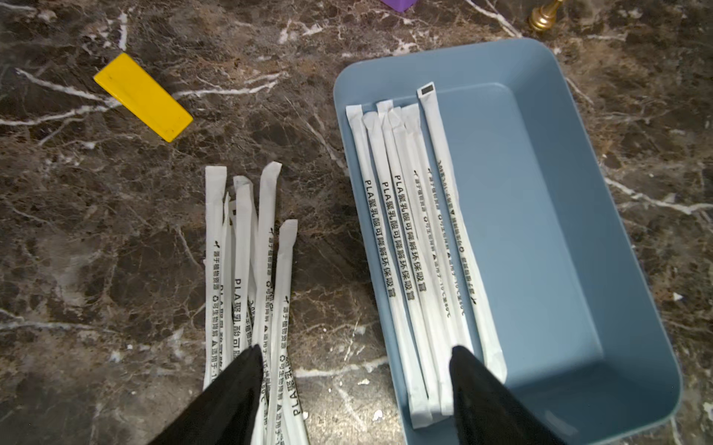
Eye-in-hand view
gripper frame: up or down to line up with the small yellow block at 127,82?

up

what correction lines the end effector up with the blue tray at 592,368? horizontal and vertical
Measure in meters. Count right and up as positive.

0.191, -0.101

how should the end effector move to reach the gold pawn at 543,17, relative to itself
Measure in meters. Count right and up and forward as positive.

0.195, 0.142, 0.245

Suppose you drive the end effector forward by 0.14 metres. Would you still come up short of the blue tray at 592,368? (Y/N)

N.

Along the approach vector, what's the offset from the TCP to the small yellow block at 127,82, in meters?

0.149

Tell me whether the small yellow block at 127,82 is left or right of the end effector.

left

